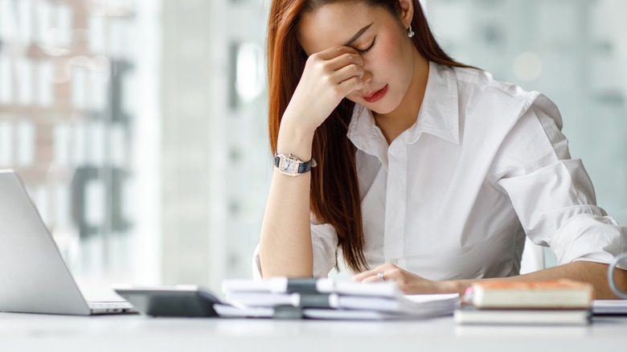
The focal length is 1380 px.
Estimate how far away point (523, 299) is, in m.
1.77
